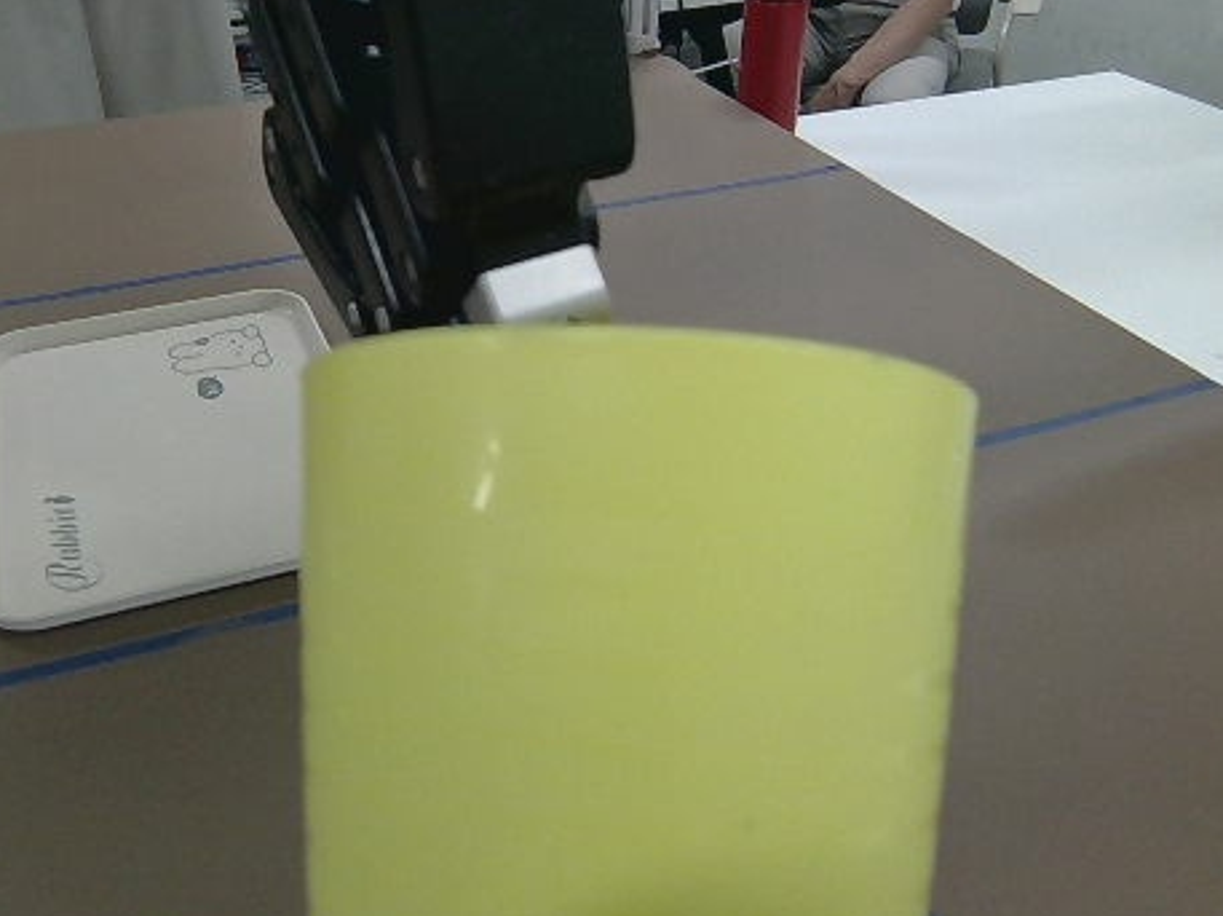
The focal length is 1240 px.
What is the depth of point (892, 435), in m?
0.11
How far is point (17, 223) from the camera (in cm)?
103.6
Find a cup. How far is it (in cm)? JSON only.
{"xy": [632, 574], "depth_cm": 10.7}
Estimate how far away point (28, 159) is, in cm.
117.3
